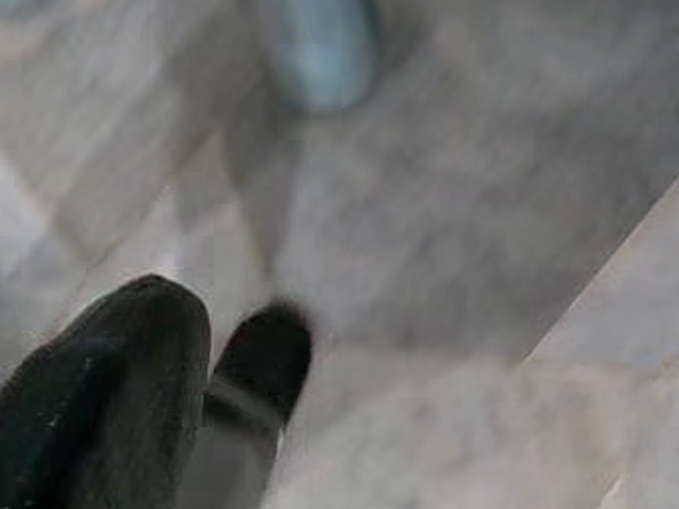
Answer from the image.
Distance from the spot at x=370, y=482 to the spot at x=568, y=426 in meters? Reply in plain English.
Taking depth into account, the spot at x=568, y=426 and the spot at x=370, y=482 are 0.167 m apart.
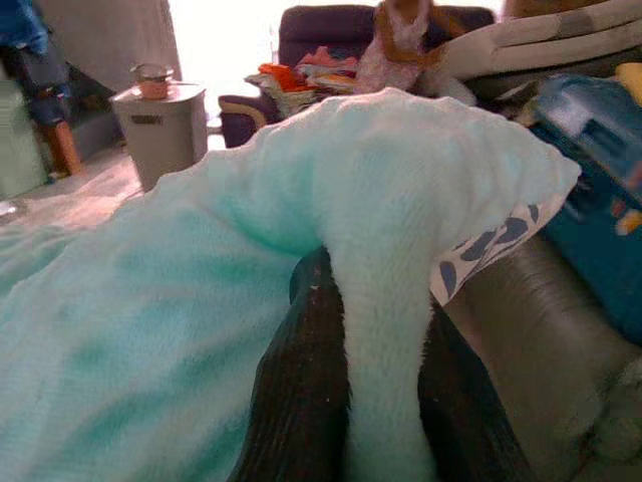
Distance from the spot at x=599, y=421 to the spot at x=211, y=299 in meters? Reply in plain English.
Taking depth into account, the spot at x=211, y=299 and the spot at x=599, y=421 are 0.745 m apart.
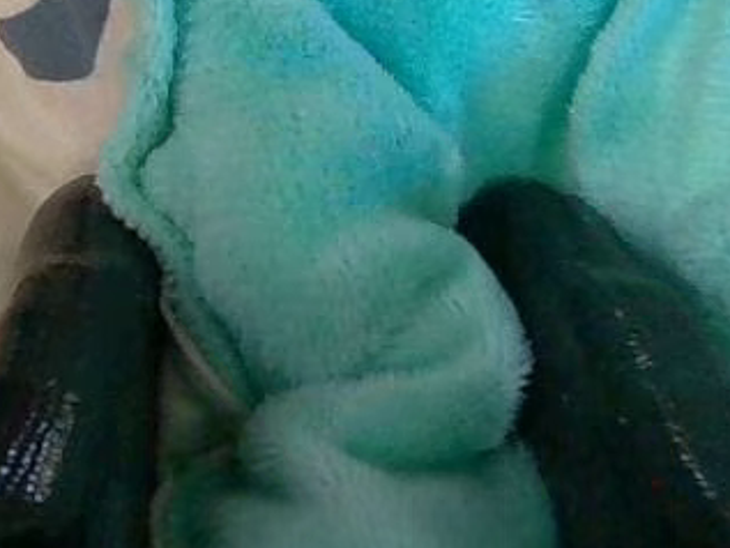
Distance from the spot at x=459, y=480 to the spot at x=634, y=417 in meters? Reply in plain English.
Taking depth into account, the spot at x=634, y=417 and the spot at x=459, y=480 are 0.014 m apart.
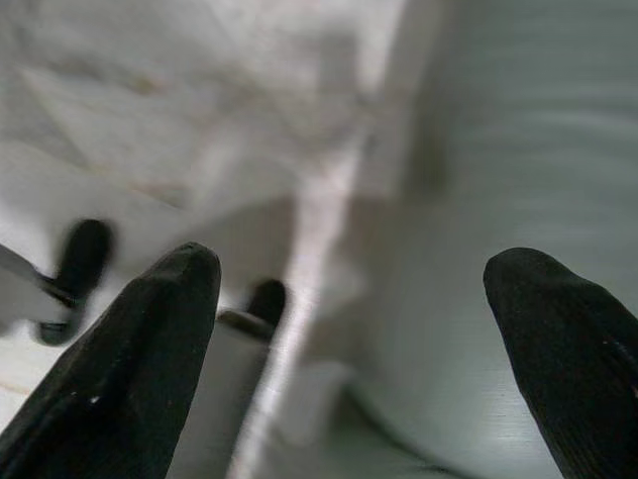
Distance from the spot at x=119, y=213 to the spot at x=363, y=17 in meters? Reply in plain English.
Taking depth into account, the spot at x=363, y=17 and the spot at x=119, y=213 are 0.514 m apart.
